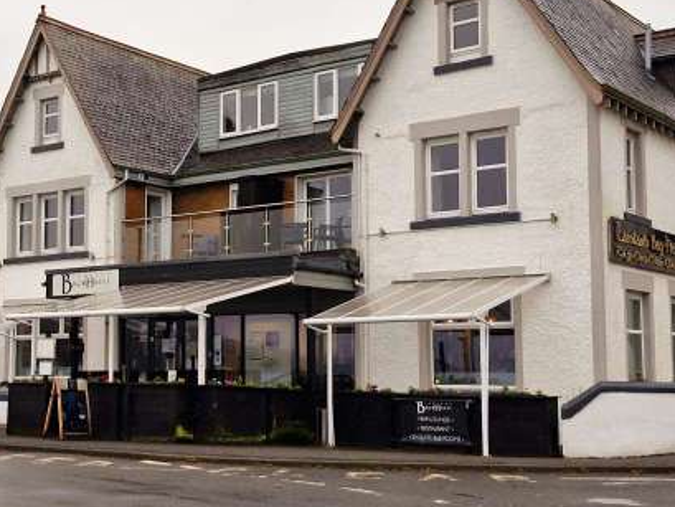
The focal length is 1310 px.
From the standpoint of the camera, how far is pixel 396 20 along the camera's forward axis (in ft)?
89.4

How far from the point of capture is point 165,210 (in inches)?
1323

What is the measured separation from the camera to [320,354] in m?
28.3

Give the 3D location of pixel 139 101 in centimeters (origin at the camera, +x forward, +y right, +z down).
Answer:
(3497, -533, -408)

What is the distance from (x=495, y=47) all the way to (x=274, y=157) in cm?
693

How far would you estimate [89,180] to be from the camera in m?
32.7

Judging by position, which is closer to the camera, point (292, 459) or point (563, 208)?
point (292, 459)

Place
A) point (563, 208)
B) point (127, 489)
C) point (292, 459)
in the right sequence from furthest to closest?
point (563, 208) → point (292, 459) → point (127, 489)

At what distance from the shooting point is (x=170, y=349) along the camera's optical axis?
31.4 metres

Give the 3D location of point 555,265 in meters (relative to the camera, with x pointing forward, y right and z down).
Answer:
(24.88, 4.03, 0.20)

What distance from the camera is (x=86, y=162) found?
108 feet

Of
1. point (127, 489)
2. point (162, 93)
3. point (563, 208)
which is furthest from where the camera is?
point (162, 93)

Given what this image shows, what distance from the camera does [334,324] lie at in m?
26.4

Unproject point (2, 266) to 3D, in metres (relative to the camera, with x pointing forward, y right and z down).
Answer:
(34.63, -8.94, 0.37)

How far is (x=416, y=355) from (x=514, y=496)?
34.0 ft

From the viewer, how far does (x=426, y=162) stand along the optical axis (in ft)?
88.7

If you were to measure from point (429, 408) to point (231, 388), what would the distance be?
4.08m

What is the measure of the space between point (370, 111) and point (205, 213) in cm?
456

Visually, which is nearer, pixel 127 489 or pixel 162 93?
pixel 127 489

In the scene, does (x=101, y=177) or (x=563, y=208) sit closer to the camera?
(x=563, y=208)

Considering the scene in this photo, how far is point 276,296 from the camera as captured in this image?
2858 centimetres

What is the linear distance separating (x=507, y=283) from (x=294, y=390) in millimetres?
4518

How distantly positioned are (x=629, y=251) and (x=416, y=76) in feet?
18.5
